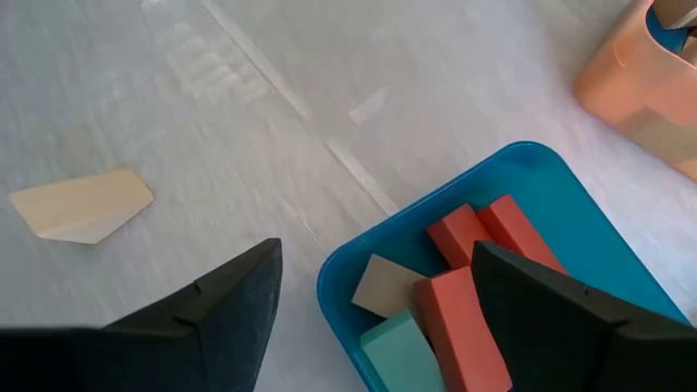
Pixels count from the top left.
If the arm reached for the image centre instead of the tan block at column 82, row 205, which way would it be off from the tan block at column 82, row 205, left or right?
Right
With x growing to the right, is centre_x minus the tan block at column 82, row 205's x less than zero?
No
